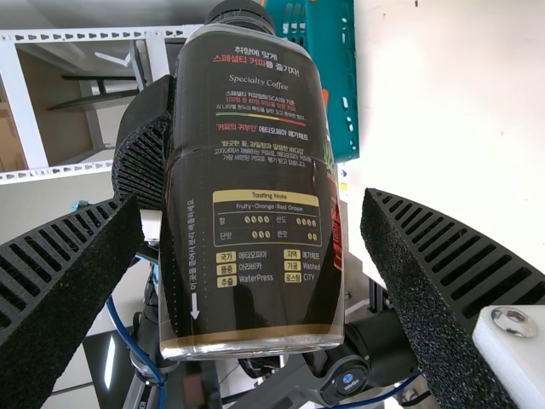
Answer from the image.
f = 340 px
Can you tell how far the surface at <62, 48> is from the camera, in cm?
approx. 98.3 centimeters
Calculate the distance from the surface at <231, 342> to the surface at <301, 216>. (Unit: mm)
approx. 38 millimeters
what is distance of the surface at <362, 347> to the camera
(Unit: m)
approx. 0.451 meters
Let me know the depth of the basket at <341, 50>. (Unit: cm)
approx. 49.4 centimeters
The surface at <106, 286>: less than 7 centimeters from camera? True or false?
false
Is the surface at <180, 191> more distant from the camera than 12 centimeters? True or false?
false
